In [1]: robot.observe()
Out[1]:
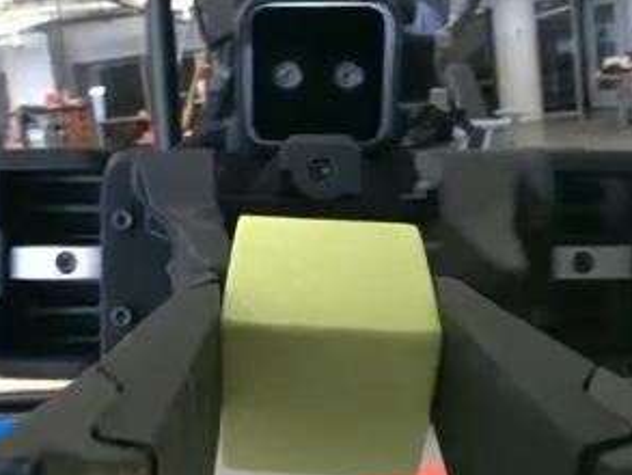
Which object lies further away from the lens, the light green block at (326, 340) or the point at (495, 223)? the point at (495, 223)
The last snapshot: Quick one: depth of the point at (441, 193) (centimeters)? ~18.8 centimetres
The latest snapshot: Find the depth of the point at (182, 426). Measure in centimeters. ~7.3 centimetres
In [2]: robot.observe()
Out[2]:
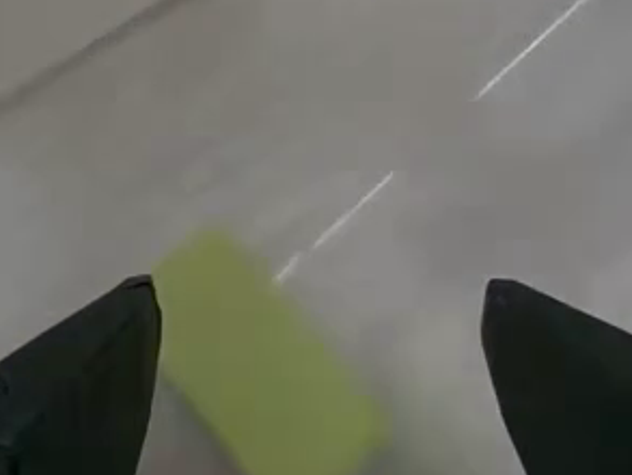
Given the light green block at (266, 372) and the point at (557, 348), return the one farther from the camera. the light green block at (266, 372)
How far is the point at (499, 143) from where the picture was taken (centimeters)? ~19.4 centimetres
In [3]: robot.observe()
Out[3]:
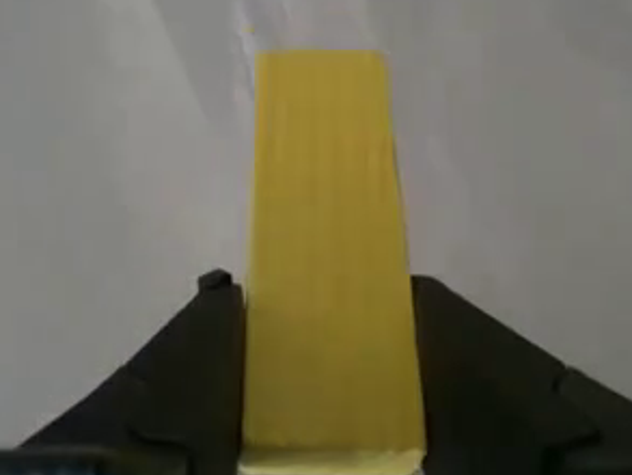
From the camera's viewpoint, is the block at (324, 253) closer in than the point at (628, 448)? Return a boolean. false
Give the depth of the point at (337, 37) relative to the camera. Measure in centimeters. ~20.8 centimetres
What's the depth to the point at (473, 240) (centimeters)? ~16.1 centimetres
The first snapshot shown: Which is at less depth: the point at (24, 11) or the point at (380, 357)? the point at (380, 357)
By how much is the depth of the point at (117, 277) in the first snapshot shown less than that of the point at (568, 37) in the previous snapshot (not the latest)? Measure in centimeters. 3.5 centimetres
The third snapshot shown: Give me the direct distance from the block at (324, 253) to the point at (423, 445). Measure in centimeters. ~3.2 centimetres
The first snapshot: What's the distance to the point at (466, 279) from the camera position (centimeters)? ~17.4 centimetres
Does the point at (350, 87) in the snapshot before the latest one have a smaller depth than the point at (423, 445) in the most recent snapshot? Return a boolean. false
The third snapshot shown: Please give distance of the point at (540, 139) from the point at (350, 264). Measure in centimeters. ~9.4 centimetres
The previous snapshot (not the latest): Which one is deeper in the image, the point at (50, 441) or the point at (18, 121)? the point at (18, 121)
